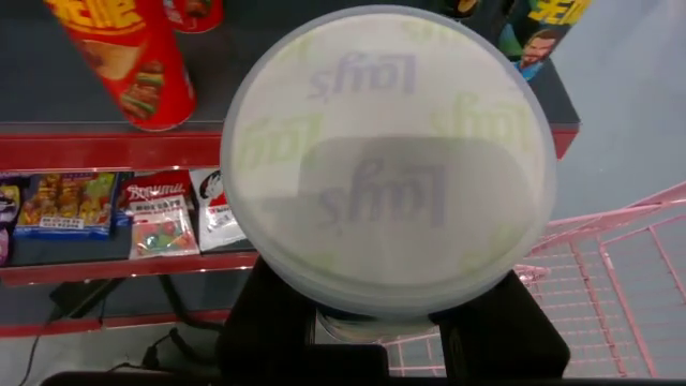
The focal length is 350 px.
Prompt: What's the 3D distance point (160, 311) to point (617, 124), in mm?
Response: About 2075 mm.

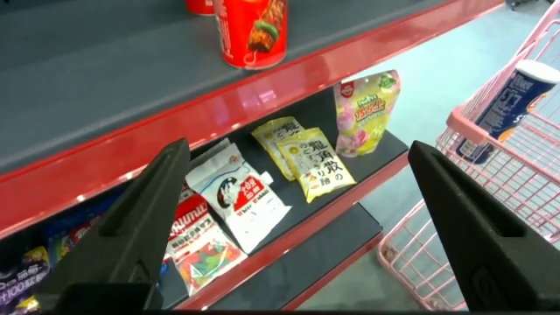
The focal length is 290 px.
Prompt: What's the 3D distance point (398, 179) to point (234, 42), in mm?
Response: About 1205 mm.

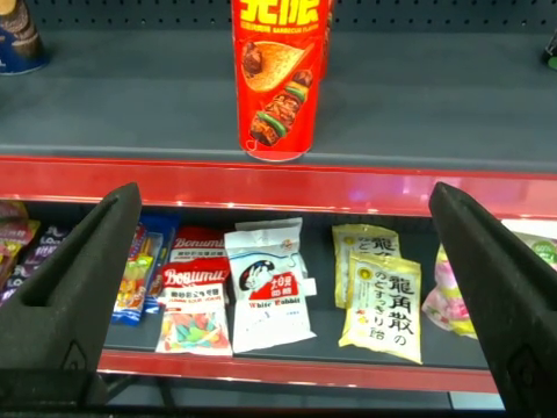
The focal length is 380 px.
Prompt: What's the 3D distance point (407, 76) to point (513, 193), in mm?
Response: About 185 mm.

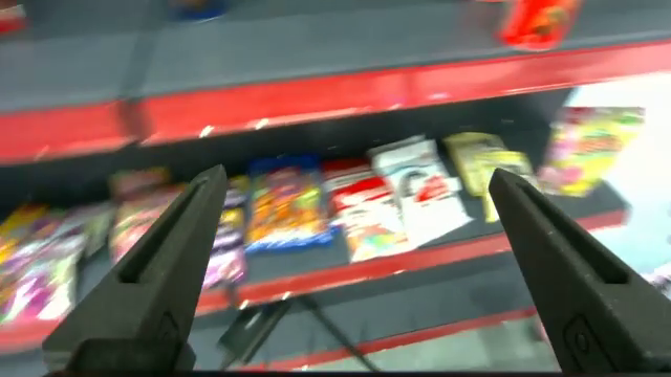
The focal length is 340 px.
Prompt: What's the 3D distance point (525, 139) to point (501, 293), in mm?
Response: About 464 mm.

